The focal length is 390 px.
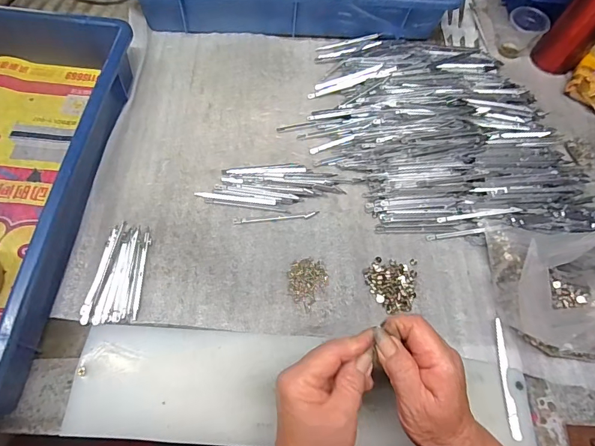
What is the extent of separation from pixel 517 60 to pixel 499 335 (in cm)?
38.9

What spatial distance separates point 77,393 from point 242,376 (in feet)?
0.468

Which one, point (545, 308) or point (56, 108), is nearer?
point (545, 308)

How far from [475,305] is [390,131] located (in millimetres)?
208

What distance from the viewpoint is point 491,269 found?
1.377 ft

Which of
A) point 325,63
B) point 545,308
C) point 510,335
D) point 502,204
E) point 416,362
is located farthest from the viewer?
point 325,63

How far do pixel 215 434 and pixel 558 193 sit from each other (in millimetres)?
427

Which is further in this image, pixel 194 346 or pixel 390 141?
pixel 390 141

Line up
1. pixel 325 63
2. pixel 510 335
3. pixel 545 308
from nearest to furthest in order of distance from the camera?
pixel 545 308, pixel 510 335, pixel 325 63

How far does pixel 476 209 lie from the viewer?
443 mm

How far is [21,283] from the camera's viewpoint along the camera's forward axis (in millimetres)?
302

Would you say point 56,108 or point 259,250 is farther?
point 56,108

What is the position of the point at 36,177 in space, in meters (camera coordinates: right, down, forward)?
(-0.287, -0.049, 0.418)

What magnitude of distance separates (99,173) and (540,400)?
19.32 inches

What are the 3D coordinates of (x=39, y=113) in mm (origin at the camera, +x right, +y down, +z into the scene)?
(-306, -130, 451)

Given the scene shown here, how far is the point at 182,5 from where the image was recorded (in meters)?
0.498

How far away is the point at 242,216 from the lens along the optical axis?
42.8 centimetres

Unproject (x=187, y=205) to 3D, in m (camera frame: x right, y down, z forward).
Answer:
(-0.122, -0.019, 0.428)

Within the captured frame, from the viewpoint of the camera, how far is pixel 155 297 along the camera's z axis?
0.382 metres

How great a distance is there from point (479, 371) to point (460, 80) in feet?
1.114

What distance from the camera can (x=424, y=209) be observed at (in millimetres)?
447

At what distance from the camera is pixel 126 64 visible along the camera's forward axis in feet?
1.527

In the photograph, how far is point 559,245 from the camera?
356mm
